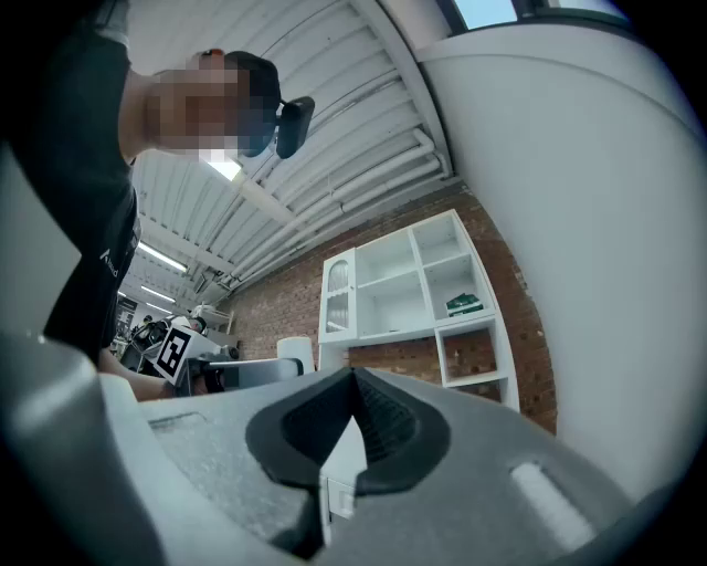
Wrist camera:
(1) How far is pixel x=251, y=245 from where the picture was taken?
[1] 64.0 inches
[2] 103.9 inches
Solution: 2
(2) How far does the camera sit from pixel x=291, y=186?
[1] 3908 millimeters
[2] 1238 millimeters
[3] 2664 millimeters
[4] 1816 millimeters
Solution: 4
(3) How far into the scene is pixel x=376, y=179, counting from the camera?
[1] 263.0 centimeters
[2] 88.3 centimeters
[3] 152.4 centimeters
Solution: 3
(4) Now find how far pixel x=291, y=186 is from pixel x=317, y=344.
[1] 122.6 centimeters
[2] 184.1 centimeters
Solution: 2
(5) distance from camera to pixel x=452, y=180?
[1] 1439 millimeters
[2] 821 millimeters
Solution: 1
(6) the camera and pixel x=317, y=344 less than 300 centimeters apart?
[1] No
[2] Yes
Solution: 2
